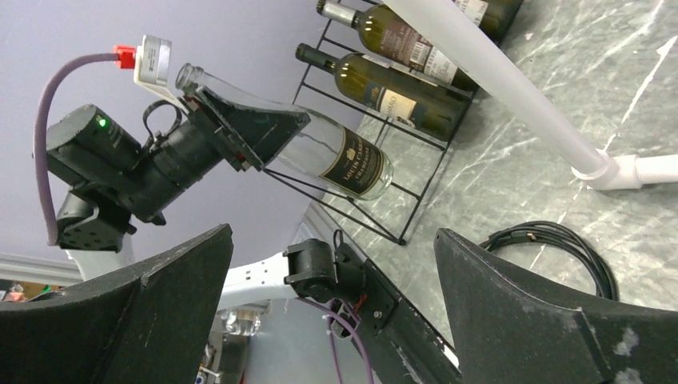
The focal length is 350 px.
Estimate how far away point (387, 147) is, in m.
0.702
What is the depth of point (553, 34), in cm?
47.8
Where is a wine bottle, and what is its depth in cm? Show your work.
Pixel: (328, 152)
Opposite edges: (177, 75), (389, 183)
Size in the image = sqrt((389 - 177)^2 + (183 - 75)^2) = 238 px
Actual size: about 28.1 cm
Distance from the camera = focal length * actual size / size in the image = 350 * 28.1 / 238 = 41.3 cm
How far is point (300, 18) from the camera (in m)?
0.693
